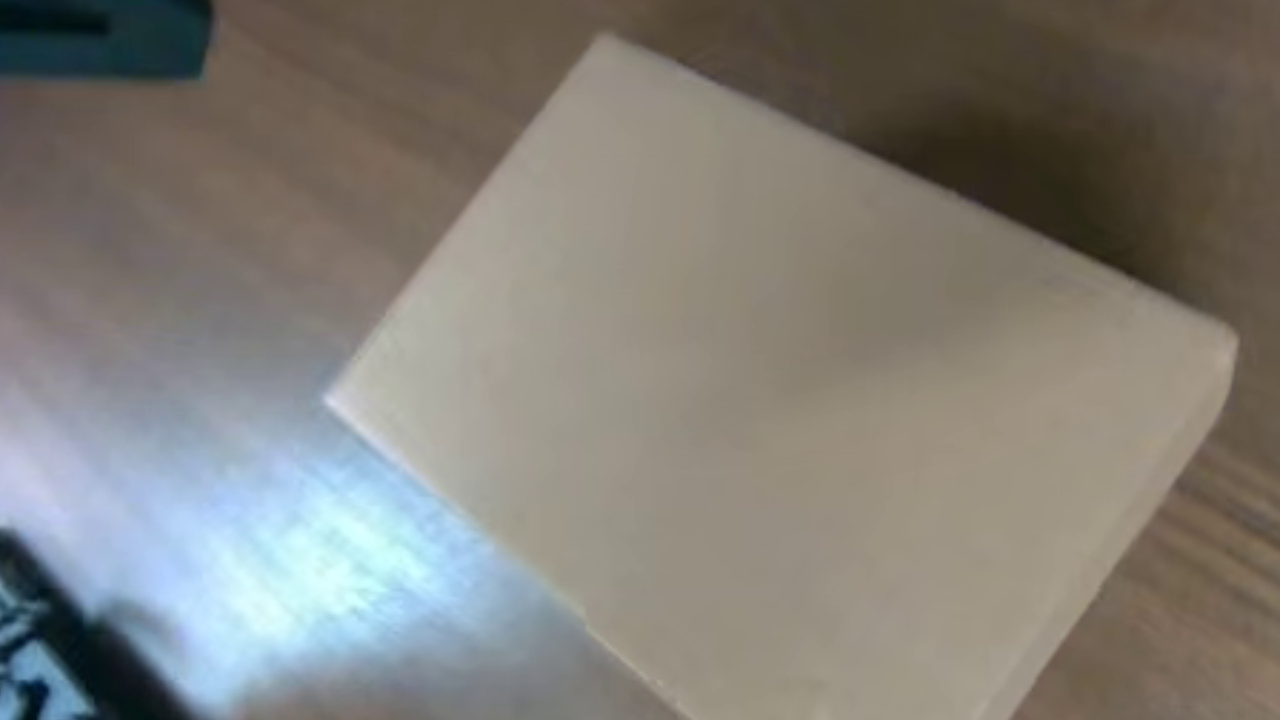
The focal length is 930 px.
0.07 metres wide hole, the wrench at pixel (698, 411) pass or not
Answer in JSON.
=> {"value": null}
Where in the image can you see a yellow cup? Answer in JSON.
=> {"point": null}
What is the depth value of the container at pixel (770, 435)? (in meters) Roughly is fine. Answer in JSON.
=> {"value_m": 0.23}
